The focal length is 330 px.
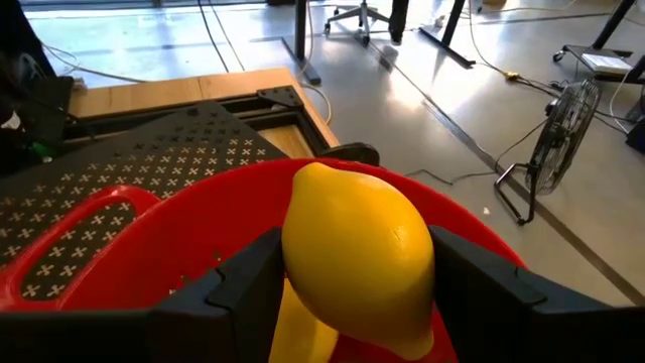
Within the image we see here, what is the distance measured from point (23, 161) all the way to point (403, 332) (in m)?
0.49

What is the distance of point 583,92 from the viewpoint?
135.4cm

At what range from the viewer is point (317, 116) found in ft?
1.68

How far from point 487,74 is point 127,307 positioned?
9.686ft

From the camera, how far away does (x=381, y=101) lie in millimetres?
2168

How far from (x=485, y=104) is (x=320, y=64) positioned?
3.965ft

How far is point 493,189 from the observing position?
65.33 inches

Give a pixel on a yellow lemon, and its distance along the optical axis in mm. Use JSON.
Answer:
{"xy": [359, 251], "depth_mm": 80}

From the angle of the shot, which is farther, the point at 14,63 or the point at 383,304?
the point at 14,63

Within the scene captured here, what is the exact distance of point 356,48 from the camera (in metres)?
2.70

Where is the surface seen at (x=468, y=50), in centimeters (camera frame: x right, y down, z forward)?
(121.3, -115.1, 285.2)

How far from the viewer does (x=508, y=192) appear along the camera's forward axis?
1642mm

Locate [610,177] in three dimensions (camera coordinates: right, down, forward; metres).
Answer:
(1.558, -0.025, 1.801)

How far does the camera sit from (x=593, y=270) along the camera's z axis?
1.36 meters

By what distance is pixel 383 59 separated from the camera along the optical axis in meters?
2.61

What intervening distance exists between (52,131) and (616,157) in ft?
8.46

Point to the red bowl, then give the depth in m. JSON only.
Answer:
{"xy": [151, 251], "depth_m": 0.117}

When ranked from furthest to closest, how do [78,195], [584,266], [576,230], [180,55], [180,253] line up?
[180,55], [576,230], [584,266], [78,195], [180,253]

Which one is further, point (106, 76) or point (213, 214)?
point (106, 76)
